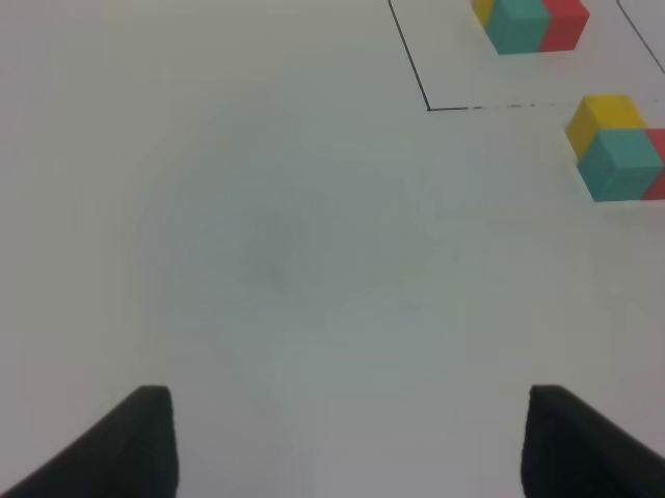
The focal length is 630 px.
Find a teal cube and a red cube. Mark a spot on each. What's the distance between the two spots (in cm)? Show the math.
Teal cube: pixel (619, 166), depth ≈ 45.8 cm
Red cube: pixel (559, 30), depth ≈ 57.5 cm
Difference in the image plane ≈ 13.9 cm
Depth difference = 57.5 − 45.8 = 11.7 cm
Distance = √(difference in the image plane² + depth difference²) = √(13.9² + 11.7²) = 18.2 cm
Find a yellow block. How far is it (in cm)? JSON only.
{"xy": [599, 113], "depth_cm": 48.9}
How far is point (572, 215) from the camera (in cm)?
47.2
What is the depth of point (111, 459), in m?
0.092
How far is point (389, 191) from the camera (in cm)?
46.9
